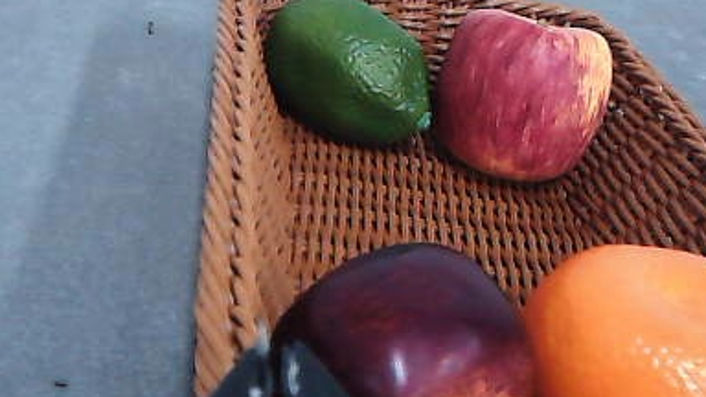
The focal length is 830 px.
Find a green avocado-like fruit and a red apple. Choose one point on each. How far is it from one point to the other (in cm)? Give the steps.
Green avocado-like fruit: pixel (348, 74), depth: about 34.7 cm
Red apple: pixel (521, 102), depth: about 33.5 cm
Difference in the image plane: about 6.9 cm
Depth difference = 34.7 - 33.5 = 1.2 cm
Distance = sqrt(difference in the image plane^2 + depth difference^2) = sqrt(6.9^2 + 1.2^2) = 7.0 cm
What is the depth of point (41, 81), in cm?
39.4
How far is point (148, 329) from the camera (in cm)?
28.0
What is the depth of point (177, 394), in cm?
26.0
